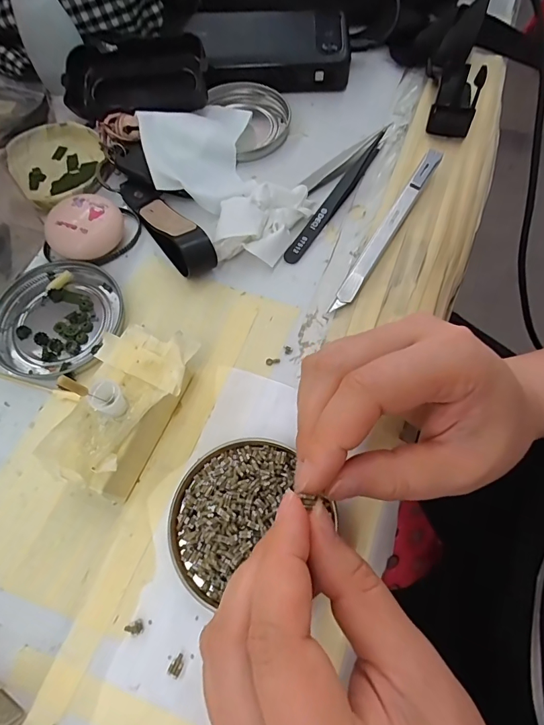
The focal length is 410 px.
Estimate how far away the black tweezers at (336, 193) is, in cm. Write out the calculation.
Edges: (386, 129), (284, 261)
Real size across the line of sight ~ 11.6 cm
Size in the image = sqrt((386 - 284)**2 + (261 - 129)**2) = 167 px
Distance from the camera = focal length * real size / size in the image = 410 * 11.6 / 167 = 28.5 cm
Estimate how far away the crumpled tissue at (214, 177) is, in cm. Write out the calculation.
Edges: (155, 112), (274, 267)
Real size across the line of sight ~ 13.7 cm
Size in the image = sqrt((274 - 155)**2 + (267 - 112)**2) = 195 px
Distance from the camera = focal length * real size / size in the image = 410 * 13.7 / 195 = 28.8 cm
